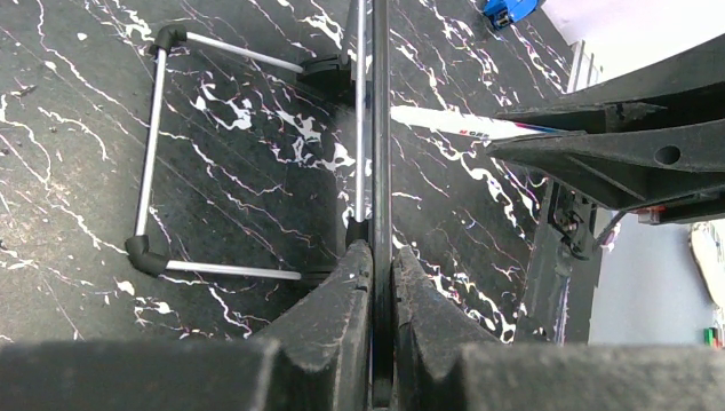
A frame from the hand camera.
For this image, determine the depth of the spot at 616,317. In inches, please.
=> Approximately 23.9 inches.
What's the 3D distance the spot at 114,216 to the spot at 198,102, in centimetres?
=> 9.2 centimetres or so.
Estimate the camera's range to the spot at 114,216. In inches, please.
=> Somewhere near 10.8 inches.
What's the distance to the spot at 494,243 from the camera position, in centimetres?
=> It's 48.6 centimetres away.
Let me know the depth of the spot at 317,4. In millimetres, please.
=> Looks like 418 millimetres.
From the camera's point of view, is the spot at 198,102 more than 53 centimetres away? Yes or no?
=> no
